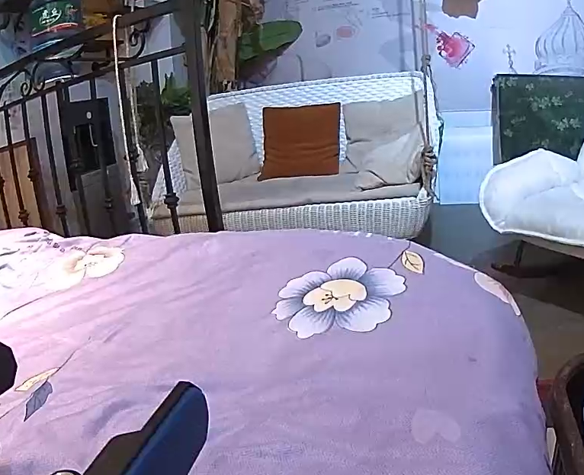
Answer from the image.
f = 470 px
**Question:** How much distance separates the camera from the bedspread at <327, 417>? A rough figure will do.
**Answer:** I'd estimate 0.3 m.

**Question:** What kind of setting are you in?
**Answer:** An indoor room with a bed

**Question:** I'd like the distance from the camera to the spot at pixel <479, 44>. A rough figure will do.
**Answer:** Looks like 2.3 m.

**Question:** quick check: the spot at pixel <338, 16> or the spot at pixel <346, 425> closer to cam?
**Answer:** I'd say the spot at pixel <346, 425>.

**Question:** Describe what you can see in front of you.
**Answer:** A bed with a purple floral cover fills the foreground, with dark gripper parts at the lower left. Behind it is a white woven swing seat with pale cushions and a brownish-orange pillow, next to a dark metal railing. A white padded chair stands on the right, and the back wall has drawings on it.

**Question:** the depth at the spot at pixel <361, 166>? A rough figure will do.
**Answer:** 1.8 m.

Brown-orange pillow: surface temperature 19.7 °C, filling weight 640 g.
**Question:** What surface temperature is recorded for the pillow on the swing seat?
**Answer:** 19.7 °C

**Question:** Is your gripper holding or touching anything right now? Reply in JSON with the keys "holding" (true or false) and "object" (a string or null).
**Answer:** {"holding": false, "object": null}

